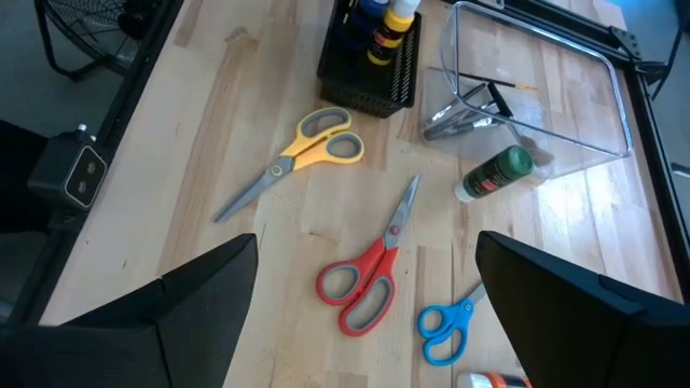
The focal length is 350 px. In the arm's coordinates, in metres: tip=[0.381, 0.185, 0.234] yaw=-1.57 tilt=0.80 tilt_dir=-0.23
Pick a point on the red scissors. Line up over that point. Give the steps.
Red scissors: at (370, 267)
Spot straight below the gripper: (296, 313)
Error right in the picture: about 0.073 m
Error up in the picture: about 0.045 m
Picture right, in the arm's axes = (cos(yaw), sin(yaw)) = (cos(-1.57), sin(-1.57)) = (0.001, -1.000)
Picture up, in the arm's axes = (-sin(yaw), cos(yaw)) = (1.000, 0.001)
Move = error right * picture right + error up * picture up = 0.073 * (0.001, -1.000) + 0.045 * (1.000, 0.001) = (0.045, -0.073) m
New position = tip + move = (0.381, 0.185) + (0.045, -0.073) = (0.426, 0.112) m
Distance to move = sqrt(0.045^2 + (-0.073)^2) = 0.086 m
Lined up to begin with (within 0.02 m)? 0.086 >= 0.02, so no
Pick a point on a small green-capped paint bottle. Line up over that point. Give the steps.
Small green-capped paint bottle: at (509, 166)
Spot straight below the gripper: (296, 313)
Error right in the picture: about 0.193 m
Error up in the picture: about 0.133 m
Picture right, in the arm's axes = (cos(yaw), sin(yaw)) = (cos(-1.57), sin(-1.57)) = (0.001, -1.000)
Picture up, in the arm's axes = (-sin(yaw), cos(yaw)) = (1.000, 0.001)
Move = error right * picture right + error up * picture up = 0.193 * (0.001, -1.000) + 0.133 * (1.000, 0.001) = (0.133, -0.193) m
New position = tip + move = (0.381, 0.185) + (0.133, -0.193) = (0.514, -0.008) m
Distance to move = sqrt(0.133^2 + (-0.193)^2) = 0.234 m
Lined up to begin with (within 0.02 m)? 0.234 >= 0.02, so no
